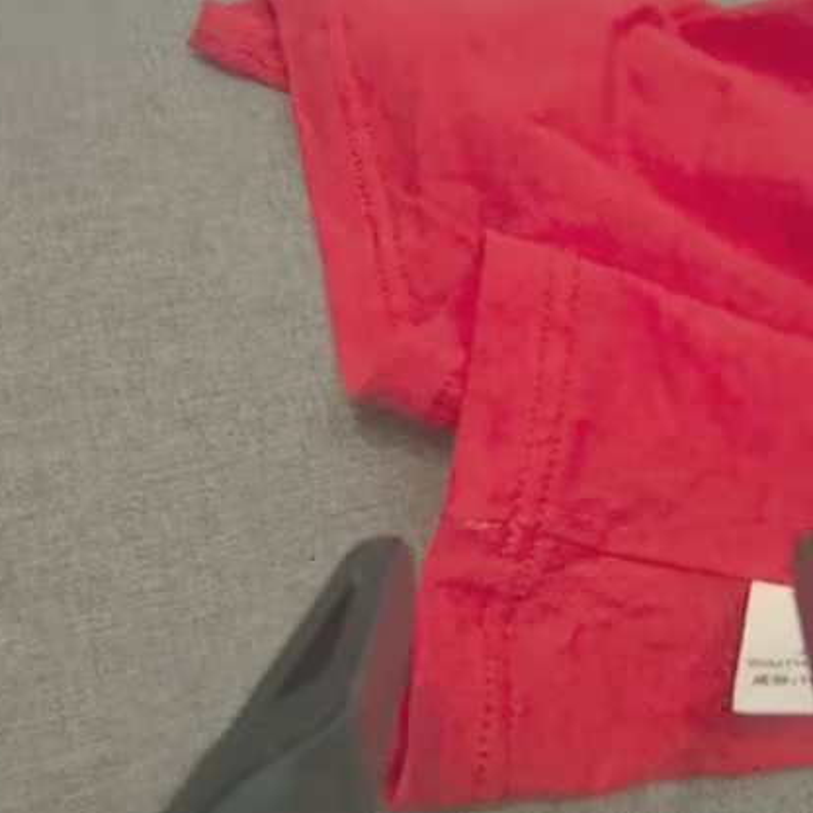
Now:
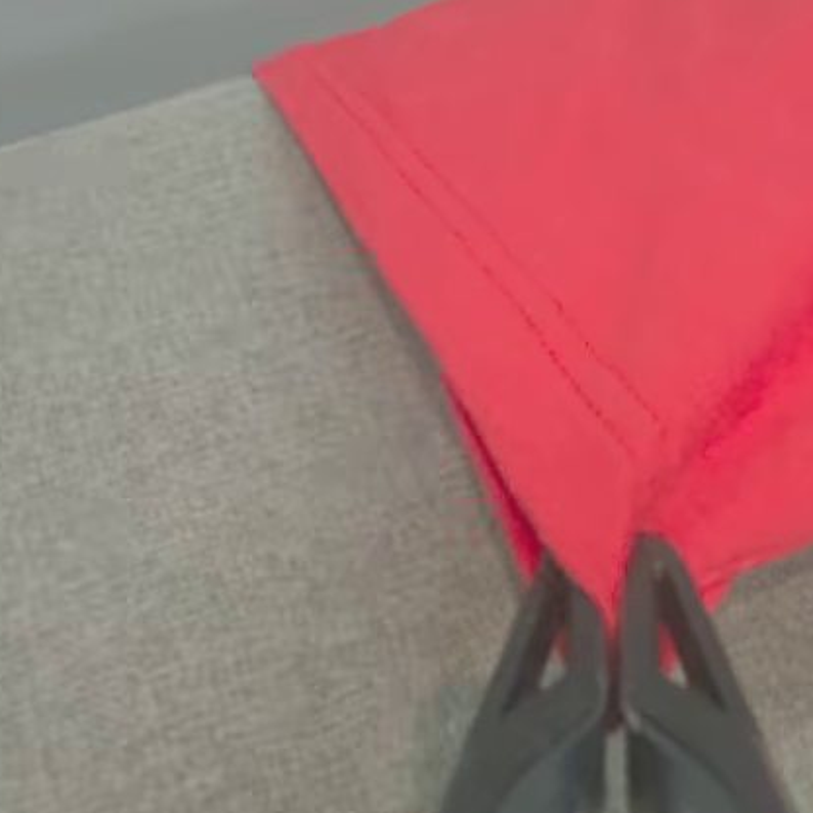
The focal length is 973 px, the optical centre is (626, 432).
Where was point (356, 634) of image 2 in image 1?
[44, 114]
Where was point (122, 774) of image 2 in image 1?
out of view
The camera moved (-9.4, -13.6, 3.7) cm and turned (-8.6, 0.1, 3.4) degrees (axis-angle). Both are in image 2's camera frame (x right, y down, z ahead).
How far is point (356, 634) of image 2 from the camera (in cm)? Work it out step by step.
In image 1: (44, 114)
Lens distortion: too large to triangulate
Estimated depth ≈ 17.4 cm
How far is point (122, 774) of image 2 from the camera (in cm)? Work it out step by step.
In image 1: out of view, so can't triangulate
Estimated depth ≈ 16.0 cm
